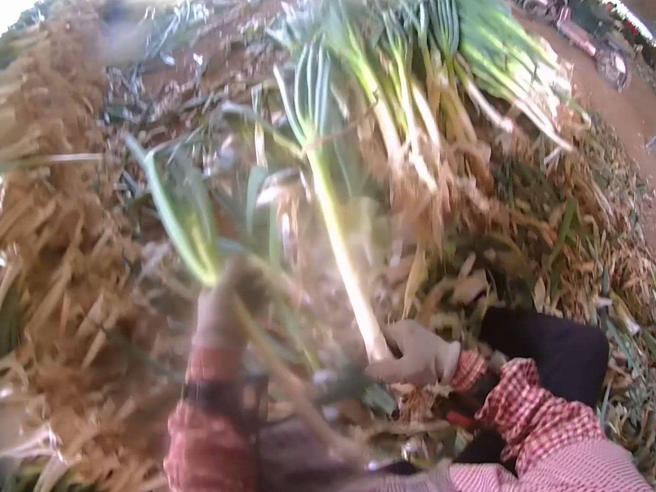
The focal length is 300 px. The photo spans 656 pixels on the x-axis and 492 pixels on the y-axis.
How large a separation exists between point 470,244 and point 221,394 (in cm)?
78.2

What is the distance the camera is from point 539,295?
675 mm

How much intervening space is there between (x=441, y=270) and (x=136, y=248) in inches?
37.79

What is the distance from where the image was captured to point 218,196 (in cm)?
90.1

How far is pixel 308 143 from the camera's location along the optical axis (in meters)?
0.470

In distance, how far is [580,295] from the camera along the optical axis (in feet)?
2.130

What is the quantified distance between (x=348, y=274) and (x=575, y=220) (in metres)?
0.897

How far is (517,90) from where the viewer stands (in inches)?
29.74

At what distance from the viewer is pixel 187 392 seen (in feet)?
0.918

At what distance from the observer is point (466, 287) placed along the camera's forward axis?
2.300 ft

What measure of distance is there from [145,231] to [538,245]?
4.298ft

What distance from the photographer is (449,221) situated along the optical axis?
525mm

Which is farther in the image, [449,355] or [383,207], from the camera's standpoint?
[383,207]

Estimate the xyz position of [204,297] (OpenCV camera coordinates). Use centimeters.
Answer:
(-15.9, 6.5, 35.4)

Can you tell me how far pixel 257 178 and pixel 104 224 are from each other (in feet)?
2.191

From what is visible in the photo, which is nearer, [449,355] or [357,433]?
[449,355]

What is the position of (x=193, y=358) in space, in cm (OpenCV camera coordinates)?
(-15.6, 12.8, 29.9)

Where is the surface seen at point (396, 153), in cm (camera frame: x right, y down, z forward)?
(12.8, -17.6, 53.3)

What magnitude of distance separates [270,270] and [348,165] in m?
0.342

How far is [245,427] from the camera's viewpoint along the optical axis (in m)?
0.271
